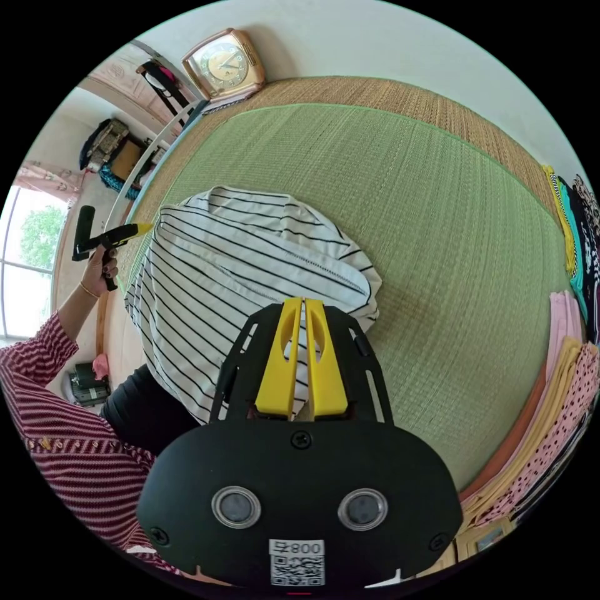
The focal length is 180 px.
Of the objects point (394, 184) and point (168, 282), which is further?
point (168, 282)

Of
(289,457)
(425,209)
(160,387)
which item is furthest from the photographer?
(160,387)

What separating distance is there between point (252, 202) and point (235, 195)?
1.82 inches

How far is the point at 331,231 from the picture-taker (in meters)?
0.201

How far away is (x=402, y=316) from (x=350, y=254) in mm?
92

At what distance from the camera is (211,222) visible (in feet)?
0.873

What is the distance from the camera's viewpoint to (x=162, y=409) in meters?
0.203

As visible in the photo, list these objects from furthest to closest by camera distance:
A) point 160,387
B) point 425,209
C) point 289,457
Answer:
point 160,387 > point 425,209 > point 289,457

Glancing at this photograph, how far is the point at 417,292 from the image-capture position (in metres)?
0.177

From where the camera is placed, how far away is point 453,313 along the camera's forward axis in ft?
0.533

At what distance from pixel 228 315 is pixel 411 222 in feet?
0.877

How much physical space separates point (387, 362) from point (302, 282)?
0.444ft

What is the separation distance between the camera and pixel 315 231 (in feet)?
0.698

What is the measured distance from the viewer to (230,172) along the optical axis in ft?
0.915

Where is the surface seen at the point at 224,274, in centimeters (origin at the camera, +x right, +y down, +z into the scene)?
(-11.5, -4.2, 23.5)

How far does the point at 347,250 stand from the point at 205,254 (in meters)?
0.218

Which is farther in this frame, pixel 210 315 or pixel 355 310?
pixel 210 315

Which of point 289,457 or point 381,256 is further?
point 381,256

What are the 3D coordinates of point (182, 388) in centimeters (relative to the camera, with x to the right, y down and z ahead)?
(-16.8, 11.6, 19.3)

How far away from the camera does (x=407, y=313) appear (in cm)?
17.9

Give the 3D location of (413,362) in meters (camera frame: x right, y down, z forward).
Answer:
(0.125, 0.066, 0.172)

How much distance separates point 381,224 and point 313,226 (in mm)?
87

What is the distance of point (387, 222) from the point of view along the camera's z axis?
193mm
